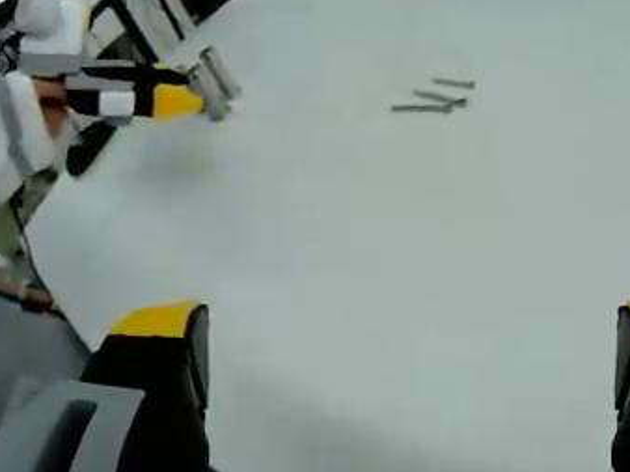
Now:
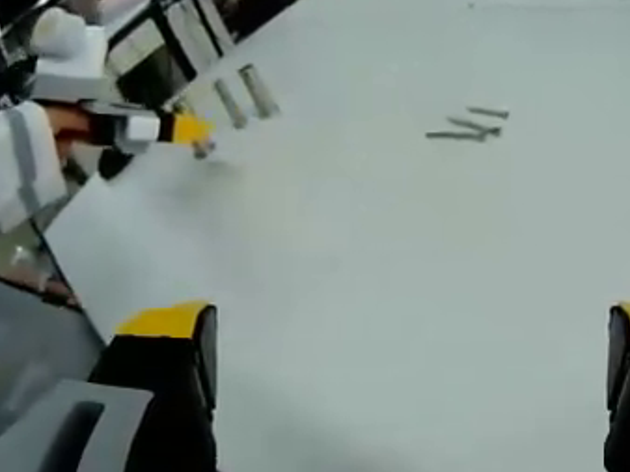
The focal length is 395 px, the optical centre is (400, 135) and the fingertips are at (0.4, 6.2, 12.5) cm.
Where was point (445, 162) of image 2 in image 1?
[414, 135]
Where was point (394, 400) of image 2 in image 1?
[385, 383]
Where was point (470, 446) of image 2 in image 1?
[467, 430]
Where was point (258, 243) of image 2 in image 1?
[234, 230]
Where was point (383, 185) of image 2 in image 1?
[352, 163]
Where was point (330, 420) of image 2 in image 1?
[325, 408]
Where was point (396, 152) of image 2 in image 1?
[364, 127]
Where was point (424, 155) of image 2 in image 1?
[392, 130]
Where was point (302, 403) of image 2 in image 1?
[295, 393]
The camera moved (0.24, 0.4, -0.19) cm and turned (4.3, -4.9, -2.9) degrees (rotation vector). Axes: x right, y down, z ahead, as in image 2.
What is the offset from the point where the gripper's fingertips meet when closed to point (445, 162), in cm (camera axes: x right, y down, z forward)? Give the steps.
Same point in image 1: (414, 135)
Lens distortion: small
With the camera's turn undone = (414, 135) rotated by (-4.3, 4.9, 2.9) degrees = (447, 166)
Parallax in y = 166 - 162 = 4 px, too small to triangulate
Estimated depth ~ 30.3 cm
Right of the camera = (x - centre x) * depth / focal length = (445 - 400) * 30.3 / 395 = 3.5 cm
Down from the camera = (y - centre y) * depth / focal length = (162 - 135) * 30.3 / 395 = 2.1 cm
Offset = (right, down, depth) - fingertips = (3.5, 2.1, 30.3) - (0.4, 6.2, 12.5) = (3.1, -4.1, 17.8) cm
If I closed now, would that point be between the fingertips? no
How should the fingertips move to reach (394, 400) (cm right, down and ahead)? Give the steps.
Same point in image 1: (385, 383)
Lens distortion: too large to triangulate
Estimated depth ~ 16.9 cm
Right of the camera ~ -0.3 cm
Down from the camera ~ 13.5 cm
Offset = (right, down, depth) - fingertips = (-0.3, 13.5, 16.9) - (0.4, 6.2, 12.5) = (-0.7, 7.3, 4.4) cm
If I closed now, would that point be between the fingertips? no
